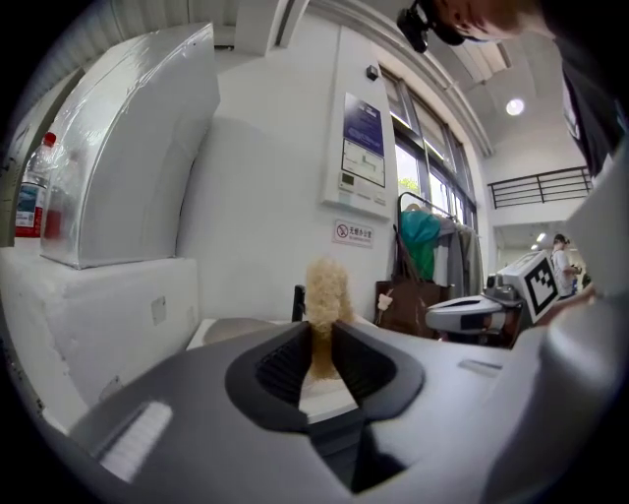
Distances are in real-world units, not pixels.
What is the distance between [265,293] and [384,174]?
88.4 centimetres

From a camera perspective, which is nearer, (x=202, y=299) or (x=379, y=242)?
(x=202, y=299)

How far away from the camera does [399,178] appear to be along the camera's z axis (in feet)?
4.520

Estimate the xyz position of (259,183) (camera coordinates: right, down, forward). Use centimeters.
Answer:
(-22.3, -27.6, 54.9)

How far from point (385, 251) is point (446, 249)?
351 mm

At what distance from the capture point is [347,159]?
0.668m

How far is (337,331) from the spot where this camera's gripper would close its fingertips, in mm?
20

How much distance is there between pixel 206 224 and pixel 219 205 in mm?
88

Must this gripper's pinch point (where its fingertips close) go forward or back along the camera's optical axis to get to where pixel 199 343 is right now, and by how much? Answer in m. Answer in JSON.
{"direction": "forward", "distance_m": 0.207}

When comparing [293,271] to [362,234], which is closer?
[293,271]

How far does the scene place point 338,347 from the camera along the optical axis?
0.290 ft

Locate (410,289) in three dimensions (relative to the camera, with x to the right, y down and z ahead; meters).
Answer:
(0.440, 0.176, 0.606)

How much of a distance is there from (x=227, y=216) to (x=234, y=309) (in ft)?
1.177

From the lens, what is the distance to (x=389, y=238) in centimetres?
78.4

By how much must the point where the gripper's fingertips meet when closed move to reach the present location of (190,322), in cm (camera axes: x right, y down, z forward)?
(-40.7, 17.2, 25.5)

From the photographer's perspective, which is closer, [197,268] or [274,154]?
[197,268]

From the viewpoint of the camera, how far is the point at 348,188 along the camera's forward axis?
66.3 cm

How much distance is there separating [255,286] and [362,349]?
554mm

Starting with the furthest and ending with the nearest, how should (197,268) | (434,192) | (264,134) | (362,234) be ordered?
(434,192) > (362,234) > (264,134) > (197,268)

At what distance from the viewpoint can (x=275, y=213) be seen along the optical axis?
57.9 cm

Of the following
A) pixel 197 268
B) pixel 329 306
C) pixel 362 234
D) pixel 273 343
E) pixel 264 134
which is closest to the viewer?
pixel 273 343

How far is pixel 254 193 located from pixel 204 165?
23.3cm

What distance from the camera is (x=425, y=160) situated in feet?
4.646

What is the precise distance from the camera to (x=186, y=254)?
43.7 centimetres

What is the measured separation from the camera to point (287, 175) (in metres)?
0.594

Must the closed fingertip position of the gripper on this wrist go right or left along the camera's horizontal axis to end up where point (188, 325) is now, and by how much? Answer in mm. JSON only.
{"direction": "left", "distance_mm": 401}

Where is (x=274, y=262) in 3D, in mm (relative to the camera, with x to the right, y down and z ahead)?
(-161, 42, 579)
